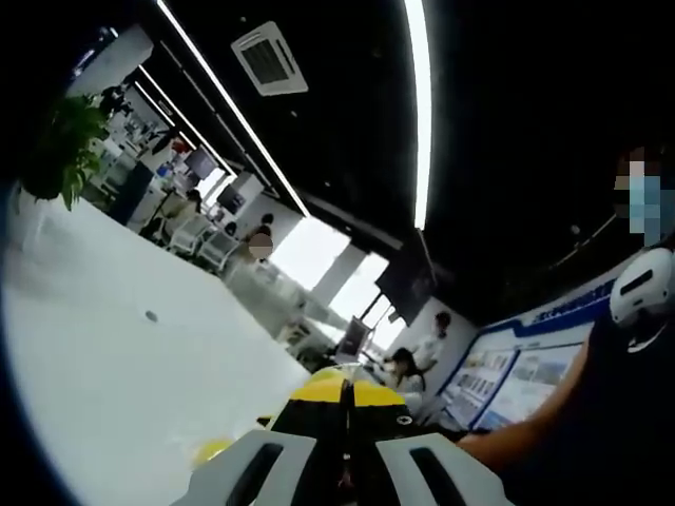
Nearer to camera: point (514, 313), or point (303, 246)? point (514, 313)
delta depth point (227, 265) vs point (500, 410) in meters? 1.39
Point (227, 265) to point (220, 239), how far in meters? 0.39
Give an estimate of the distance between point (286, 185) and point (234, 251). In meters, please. 2.21
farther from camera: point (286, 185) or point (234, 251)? point (286, 185)
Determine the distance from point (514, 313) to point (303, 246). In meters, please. 4.86
